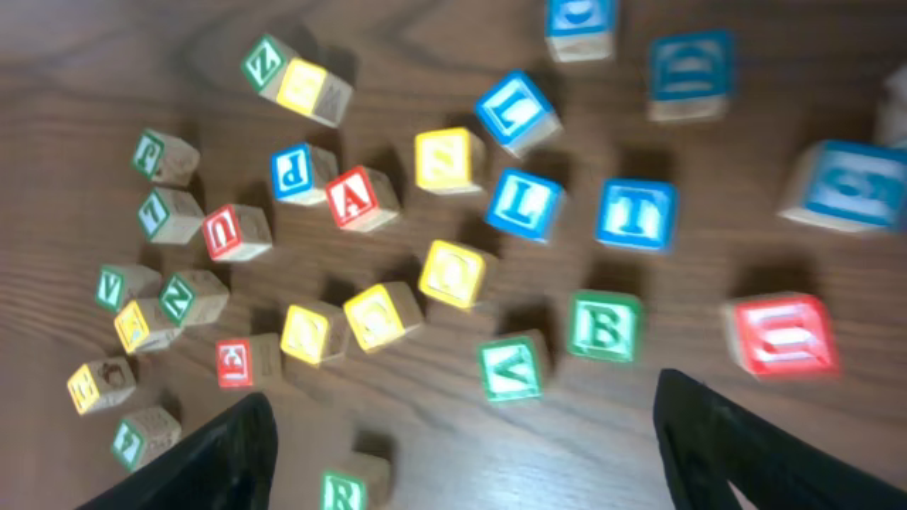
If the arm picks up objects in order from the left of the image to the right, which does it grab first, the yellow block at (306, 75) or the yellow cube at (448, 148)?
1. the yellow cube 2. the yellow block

2.

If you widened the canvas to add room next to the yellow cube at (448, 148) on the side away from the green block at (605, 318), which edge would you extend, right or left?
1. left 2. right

1.

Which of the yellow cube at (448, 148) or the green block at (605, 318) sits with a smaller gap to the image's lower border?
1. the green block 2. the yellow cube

1.

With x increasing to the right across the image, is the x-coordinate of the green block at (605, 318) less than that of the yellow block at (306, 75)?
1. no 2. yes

1.

